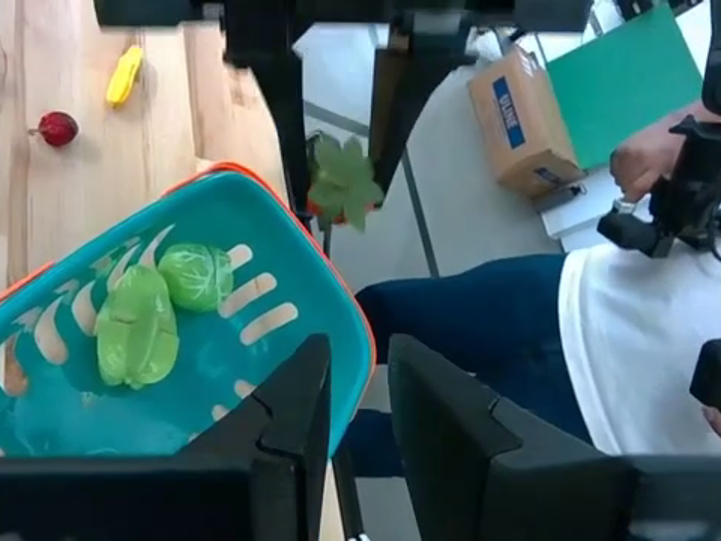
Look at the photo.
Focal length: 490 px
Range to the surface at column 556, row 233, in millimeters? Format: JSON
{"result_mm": 3388}
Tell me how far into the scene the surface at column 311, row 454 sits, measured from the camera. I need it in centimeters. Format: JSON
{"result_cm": 6.4}
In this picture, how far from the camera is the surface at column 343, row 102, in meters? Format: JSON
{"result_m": 2.197}
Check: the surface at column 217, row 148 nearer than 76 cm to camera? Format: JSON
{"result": true}
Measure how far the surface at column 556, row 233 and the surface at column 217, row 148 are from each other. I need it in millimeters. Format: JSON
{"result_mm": 3302}
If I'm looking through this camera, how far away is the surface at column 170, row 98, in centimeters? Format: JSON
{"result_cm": 39.9}
